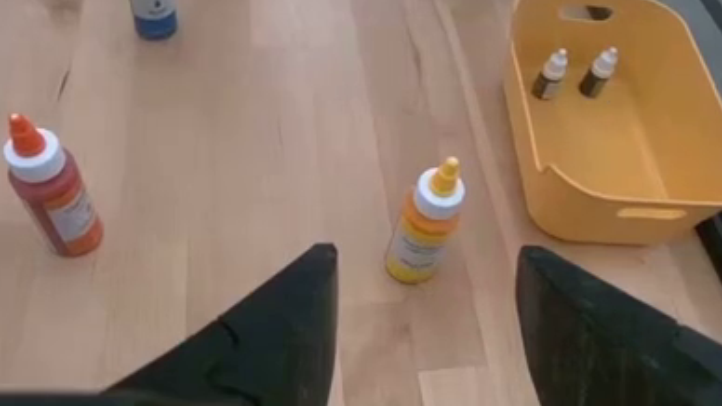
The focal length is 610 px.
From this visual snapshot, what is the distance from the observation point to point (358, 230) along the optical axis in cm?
42.9

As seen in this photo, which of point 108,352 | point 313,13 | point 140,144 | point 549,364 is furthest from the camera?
point 313,13

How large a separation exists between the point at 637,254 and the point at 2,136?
47.1cm

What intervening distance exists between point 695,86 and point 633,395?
17.85 inches

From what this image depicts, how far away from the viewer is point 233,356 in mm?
68

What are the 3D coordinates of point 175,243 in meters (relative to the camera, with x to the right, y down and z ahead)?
(-0.123, 0.026, 0.406)

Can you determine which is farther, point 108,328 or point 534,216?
point 534,216

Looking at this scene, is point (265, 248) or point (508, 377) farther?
point (265, 248)

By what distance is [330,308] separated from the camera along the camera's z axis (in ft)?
0.317

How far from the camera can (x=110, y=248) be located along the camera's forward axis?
398 mm

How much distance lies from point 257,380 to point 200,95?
44.0 cm

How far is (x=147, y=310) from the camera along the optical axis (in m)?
0.380

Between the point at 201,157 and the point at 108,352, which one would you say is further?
the point at 201,157

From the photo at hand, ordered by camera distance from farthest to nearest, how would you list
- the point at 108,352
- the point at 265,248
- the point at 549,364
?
the point at 265,248
the point at 108,352
the point at 549,364

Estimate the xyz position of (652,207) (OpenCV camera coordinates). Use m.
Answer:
(0.190, 0.003, 0.390)

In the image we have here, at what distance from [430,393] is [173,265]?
0.601ft

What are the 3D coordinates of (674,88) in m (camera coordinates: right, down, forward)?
(0.246, -0.090, 0.464)

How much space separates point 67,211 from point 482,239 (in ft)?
0.895

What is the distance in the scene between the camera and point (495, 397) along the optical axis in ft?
1.238

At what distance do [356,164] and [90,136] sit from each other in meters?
0.197

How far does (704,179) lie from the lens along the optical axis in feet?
1.386

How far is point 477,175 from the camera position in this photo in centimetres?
46.7

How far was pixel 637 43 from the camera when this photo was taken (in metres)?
0.497
